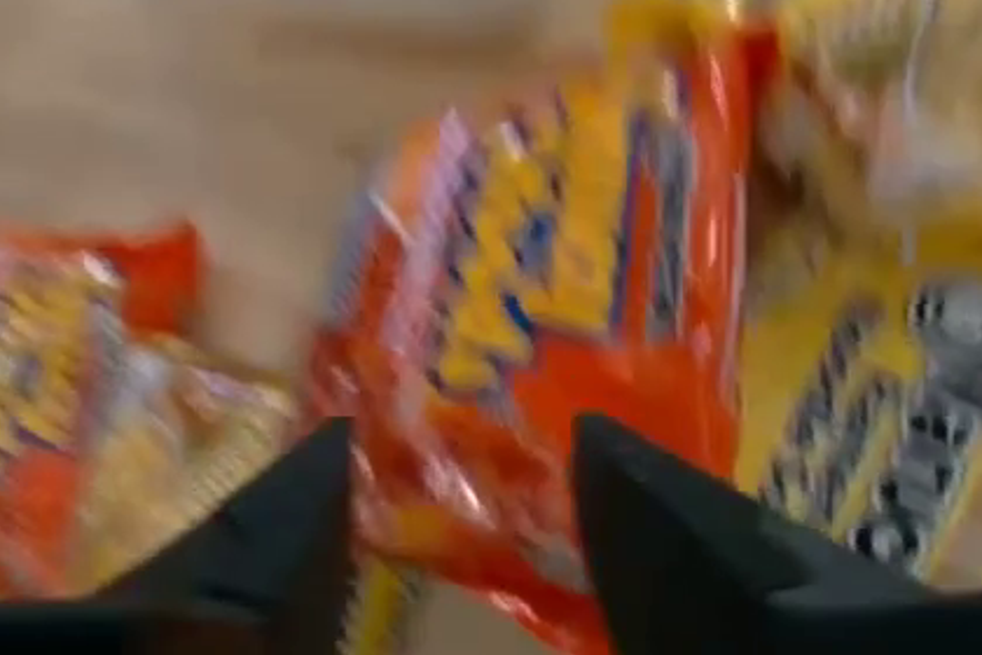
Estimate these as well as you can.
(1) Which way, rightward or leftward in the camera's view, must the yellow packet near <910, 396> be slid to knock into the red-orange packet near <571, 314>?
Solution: Leftward.
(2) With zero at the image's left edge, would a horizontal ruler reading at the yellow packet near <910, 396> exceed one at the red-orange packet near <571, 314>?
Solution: Yes.
